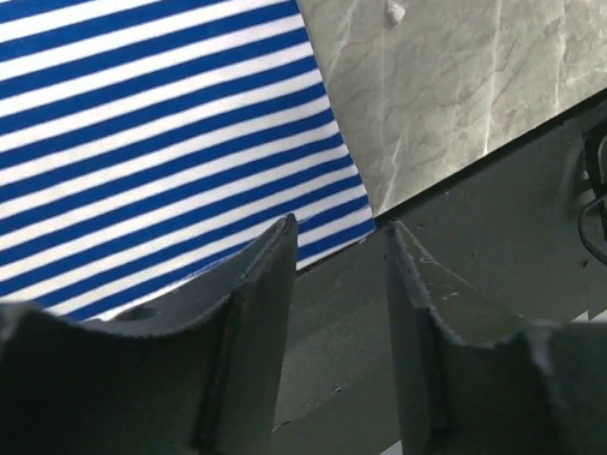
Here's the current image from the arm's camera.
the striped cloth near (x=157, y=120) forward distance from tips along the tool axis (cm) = 2.9
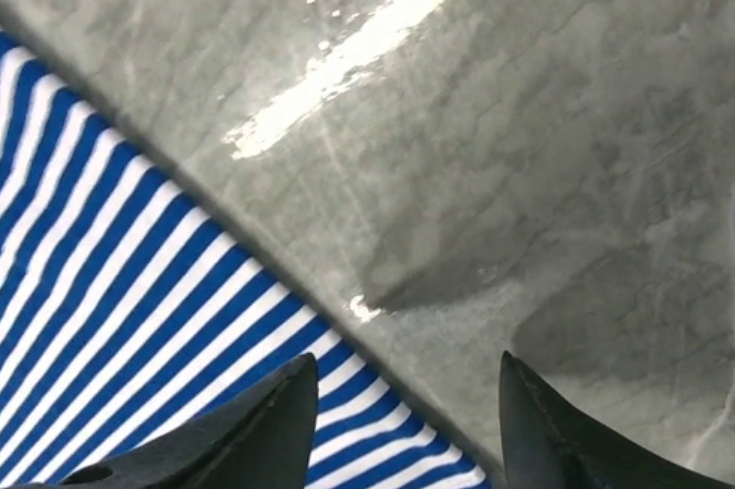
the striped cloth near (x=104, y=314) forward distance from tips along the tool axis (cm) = 3.9
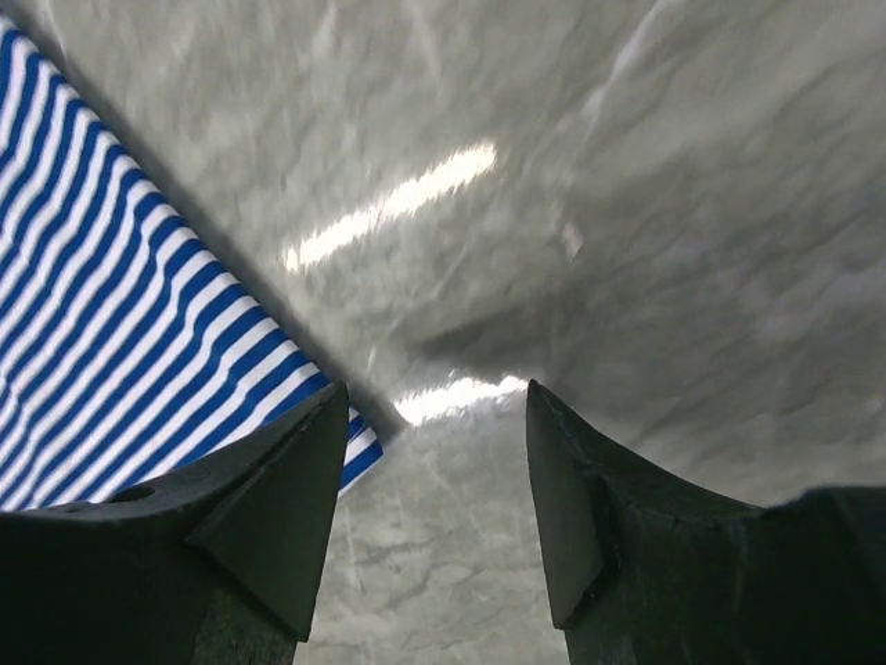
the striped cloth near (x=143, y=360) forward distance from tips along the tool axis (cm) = 3.6
